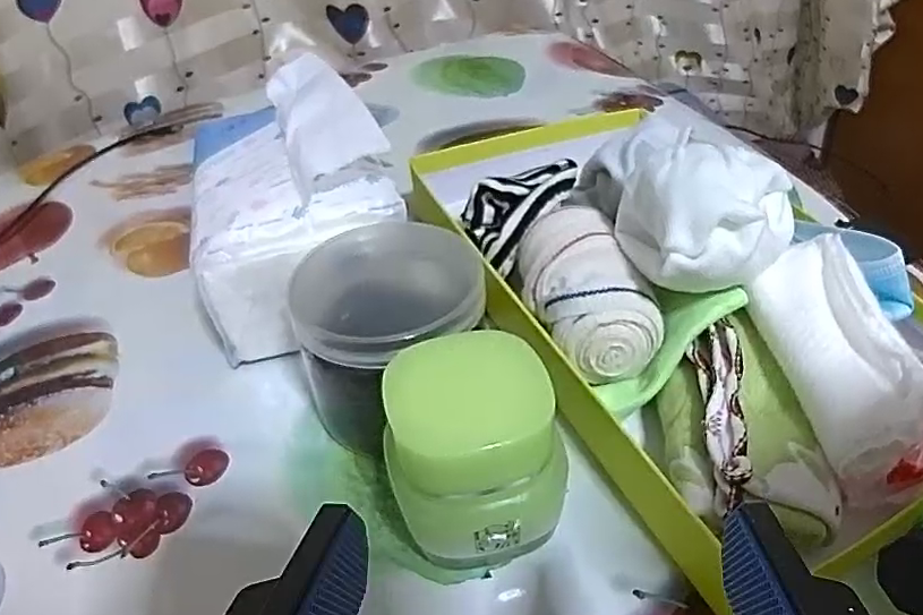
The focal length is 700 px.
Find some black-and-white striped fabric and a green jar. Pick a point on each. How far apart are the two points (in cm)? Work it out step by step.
Black-and-white striped fabric: pixel (501, 206), depth ≈ 31.5 cm
Green jar: pixel (476, 457), depth ≈ 18.0 cm
Offset in the image plane ≈ 9.0 cm
Depth offset = 31.5 − 18.0 = 13.5 cm
Distance = √(offset in the image plane² + depth offset²) = √(9.0² + 13.5²) = 16.2 cm
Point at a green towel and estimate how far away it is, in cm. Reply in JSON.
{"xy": [690, 314], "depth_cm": 24.7}
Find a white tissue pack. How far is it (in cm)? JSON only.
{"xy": [288, 176], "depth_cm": 26.4}
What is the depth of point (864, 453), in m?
0.198
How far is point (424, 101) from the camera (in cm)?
49.7
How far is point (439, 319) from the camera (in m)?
0.218
